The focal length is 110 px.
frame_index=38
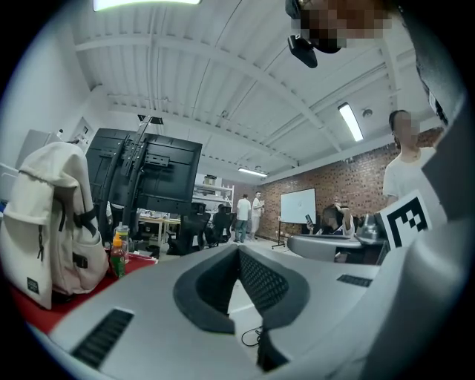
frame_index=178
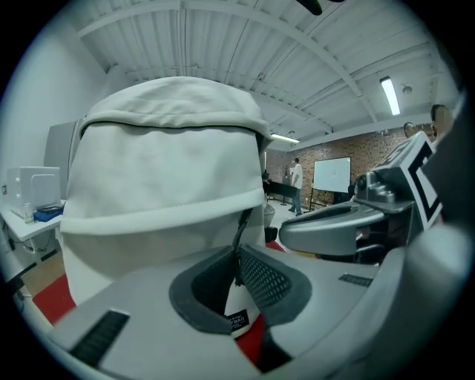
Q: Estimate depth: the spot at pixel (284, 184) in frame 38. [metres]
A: 4.29 meters
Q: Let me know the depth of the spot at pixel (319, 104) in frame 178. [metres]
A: 2.06 meters
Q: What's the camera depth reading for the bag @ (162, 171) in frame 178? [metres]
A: 0.10 meters
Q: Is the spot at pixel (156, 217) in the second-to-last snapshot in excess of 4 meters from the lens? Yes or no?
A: no
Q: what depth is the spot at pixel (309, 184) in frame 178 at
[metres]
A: 3.99 meters
